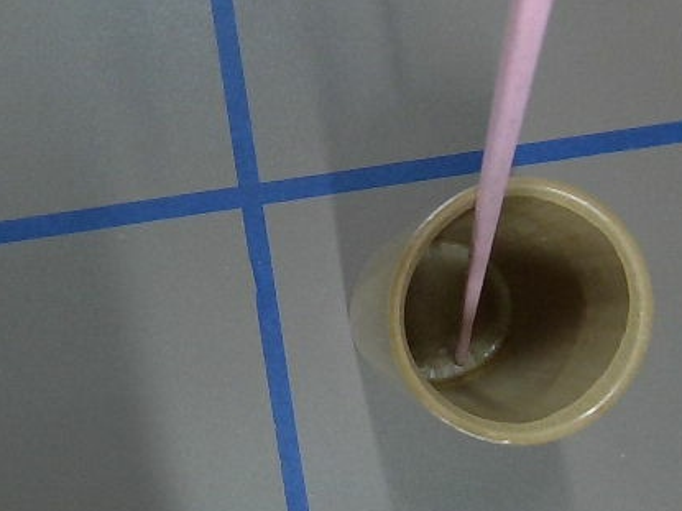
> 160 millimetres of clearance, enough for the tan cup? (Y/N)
Y
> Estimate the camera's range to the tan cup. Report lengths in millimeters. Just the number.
287
